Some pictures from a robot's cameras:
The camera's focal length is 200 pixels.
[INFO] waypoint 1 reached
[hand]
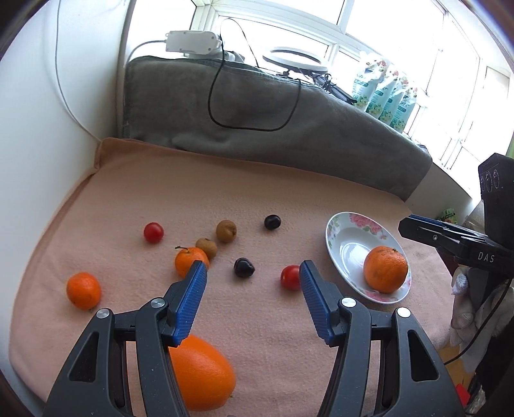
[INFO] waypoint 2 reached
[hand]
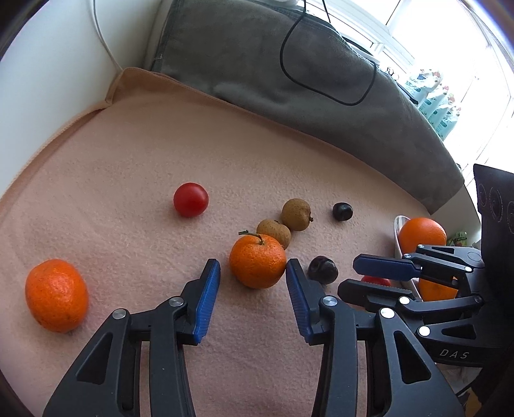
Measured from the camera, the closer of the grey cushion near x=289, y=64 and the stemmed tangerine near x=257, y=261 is the stemmed tangerine.
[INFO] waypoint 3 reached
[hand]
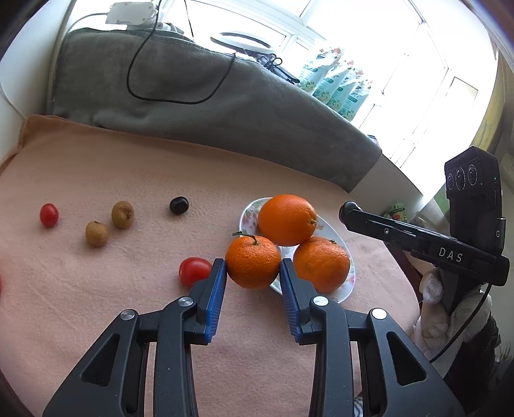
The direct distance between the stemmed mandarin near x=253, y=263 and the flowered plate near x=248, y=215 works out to 0.14 metres.
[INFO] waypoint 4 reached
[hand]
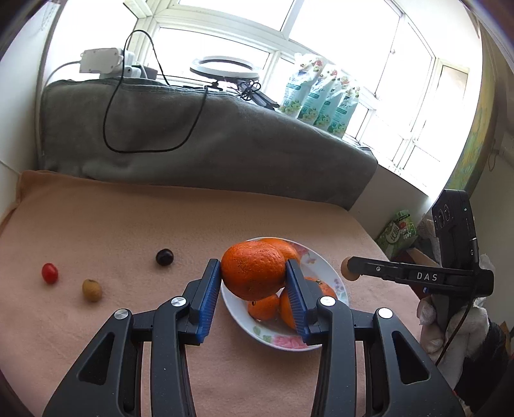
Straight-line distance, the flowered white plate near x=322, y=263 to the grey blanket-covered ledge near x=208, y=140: 0.28 metres.
